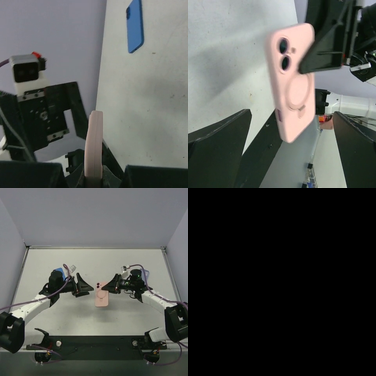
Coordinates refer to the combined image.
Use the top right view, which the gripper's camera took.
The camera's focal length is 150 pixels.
How far ahead along the tool axis is the phone case at (x=291, y=86) from the TCP? Answer in cm. 4.2 cm more.
